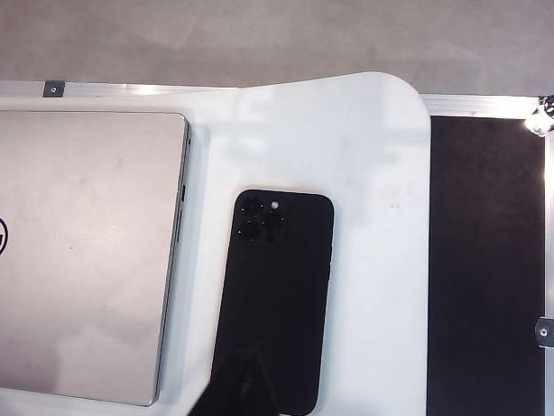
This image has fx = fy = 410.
From the viewpoint of this photo, pixel (141, 281) is 318 mm away.
Pixel (423, 360) has a depth from the camera of 294 mm.
The camera sees pixel (114, 30) at a depth of 1216 mm.
Of pixel (58, 127) and pixel (478, 253), the camera is closer to pixel (58, 127).
Of pixel (189, 189) and pixel (305, 68), the camera is closer to pixel (189, 189).
The distance from pixel (58, 127) to pixel (114, 30) is 1014 mm.
